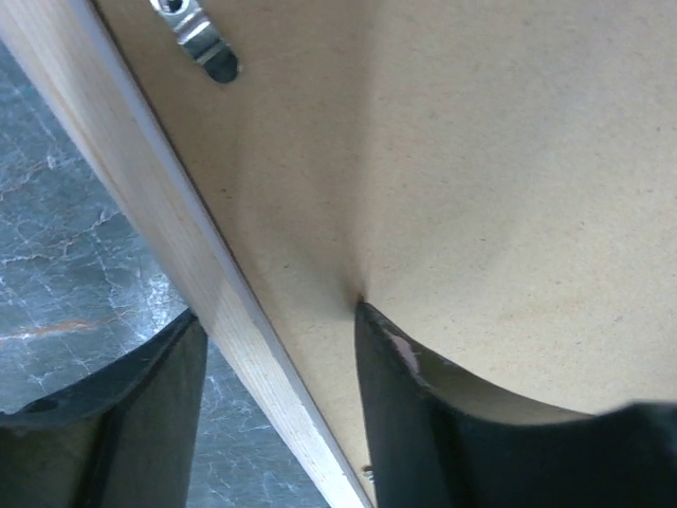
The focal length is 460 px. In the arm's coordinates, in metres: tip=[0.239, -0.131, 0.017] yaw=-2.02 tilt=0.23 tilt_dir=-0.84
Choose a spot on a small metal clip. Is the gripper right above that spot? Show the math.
Small metal clip: at (199, 39)
Where the gripper would land: (279, 307)
Gap right in the image: about -0.017 m
Gap up in the image: about 0.083 m
Image right, in the arm's axes = (cos(yaw), sin(yaw)) = (cos(-2.02), sin(-2.02)) = (-0.434, -0.901)
Image up, in the arm's axes = (-sin(yaw), cos(yaw)) = (0.901, -0.434)
Move = gap right * image right + gap up * image up = -0.017 * (-0.434, -0.901) + 0.083 * (0.901, -0.434) = (0.082, -0.021) m
Target = tip + move = (0.239, -0.131) + (0.082, -0.021) = (0.321, -0.152) m
Distance to move = sqrt(0.082^2 + (-0.021)^2) = 0.085 m
Lined up (within 0.02 m)? 0.085 >= 0.02, so no
